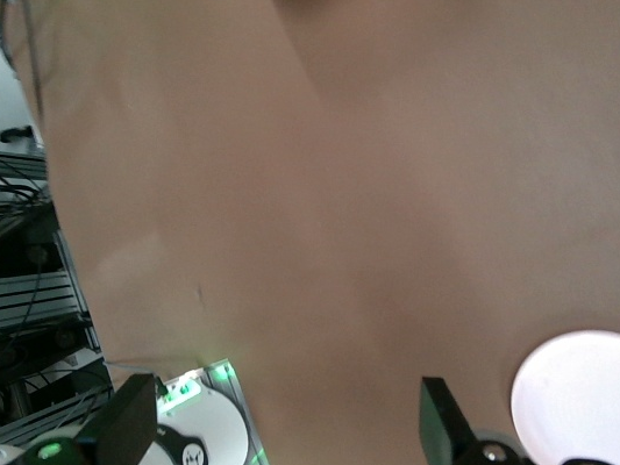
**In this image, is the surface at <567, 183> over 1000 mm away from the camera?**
No.

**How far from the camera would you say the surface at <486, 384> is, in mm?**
558 mm.

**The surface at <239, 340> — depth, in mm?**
716 mm.

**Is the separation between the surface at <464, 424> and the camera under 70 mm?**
No.

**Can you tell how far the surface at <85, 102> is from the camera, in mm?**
847 mm.

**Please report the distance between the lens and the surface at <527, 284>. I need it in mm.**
534 mm.

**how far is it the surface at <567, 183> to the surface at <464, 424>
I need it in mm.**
484 mm.

